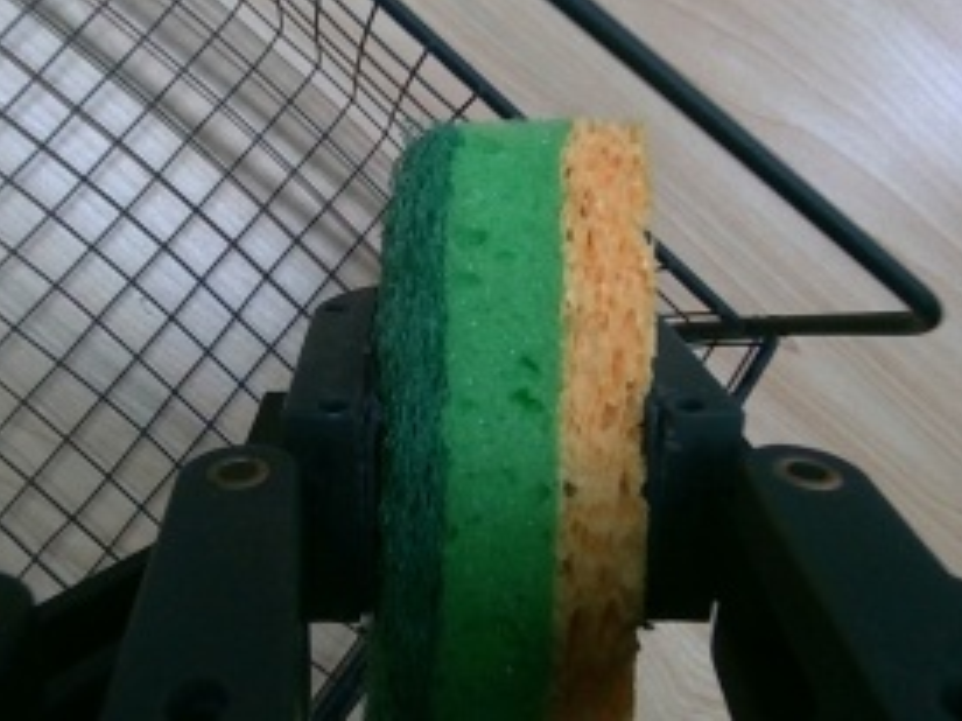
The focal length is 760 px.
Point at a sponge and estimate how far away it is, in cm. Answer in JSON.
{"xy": [515, 285], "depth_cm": 7.4}
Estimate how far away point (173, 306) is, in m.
0.196
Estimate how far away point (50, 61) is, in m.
0.195
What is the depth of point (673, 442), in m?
0.073
